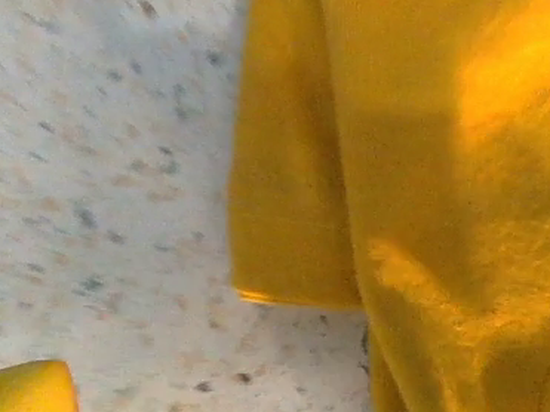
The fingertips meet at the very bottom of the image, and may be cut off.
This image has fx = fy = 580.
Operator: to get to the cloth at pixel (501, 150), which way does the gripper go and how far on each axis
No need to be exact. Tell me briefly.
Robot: 3 centimeters to the right, 4 centimeters up and 2 centimeters forward.
